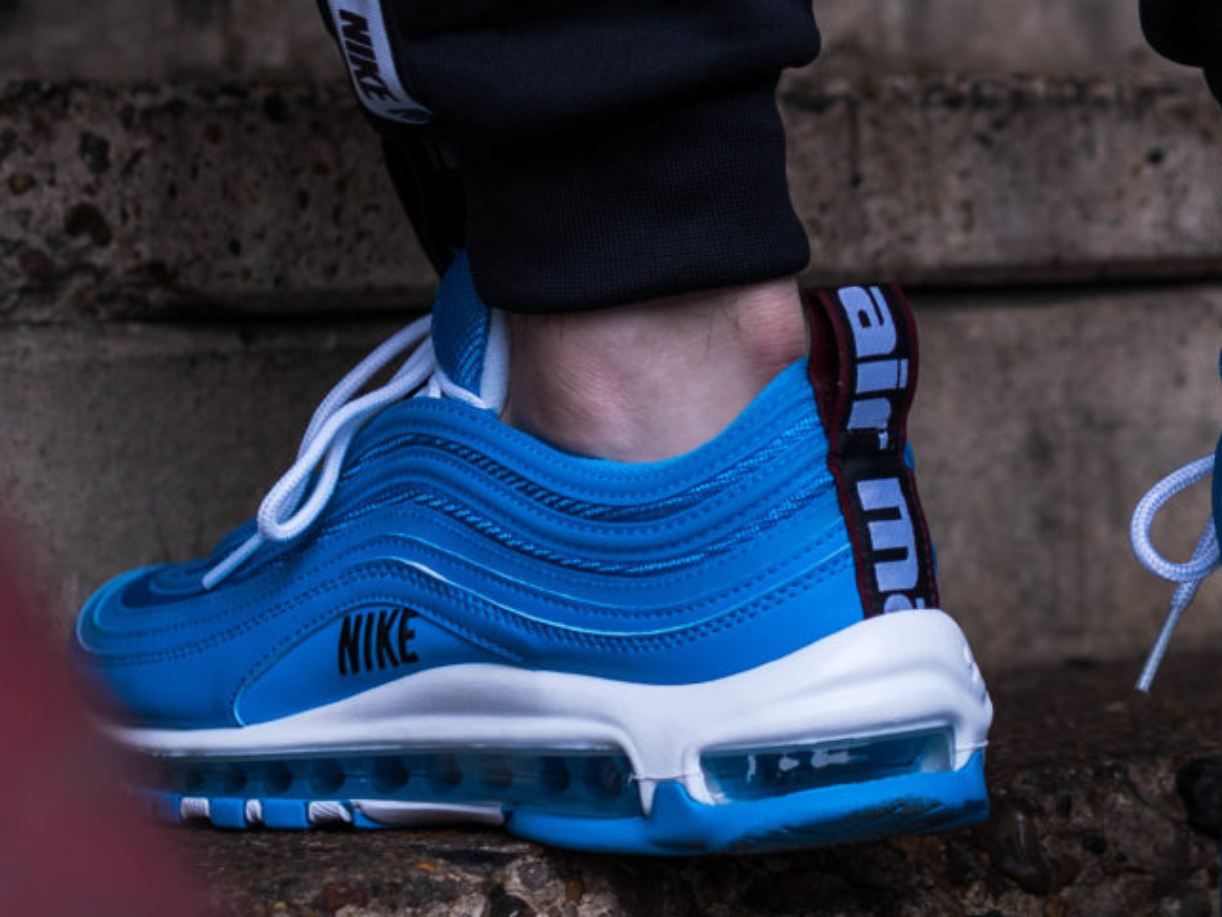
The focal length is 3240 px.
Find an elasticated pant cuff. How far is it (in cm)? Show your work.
Location: (634, 207)
Edge pixels: (467, 238), (790, 181)
Apparent size = sqrt((790 - 467)^2 + (238 - 181)^2) = 328 px
Real size: about 8.2 cm
Distance from the camera = focal length * real size / apparent size = 3240 * 8.2 / 328 = 81.0 cm
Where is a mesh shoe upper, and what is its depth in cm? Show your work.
Location: (496, 562)
Edge pixels: (76, 631), (841, 502)
Apparent size = sqrt((841 - 76)^2 + (631 - 502)^2) = 776 px
Real size: about 20.3 cm
Distance from the camera = focal length * real size / apparent size = 3240 * 20.3 / 776 = 84.8 cm
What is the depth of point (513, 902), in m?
0.823
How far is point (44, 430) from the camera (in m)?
0.972
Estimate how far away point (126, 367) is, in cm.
98.3
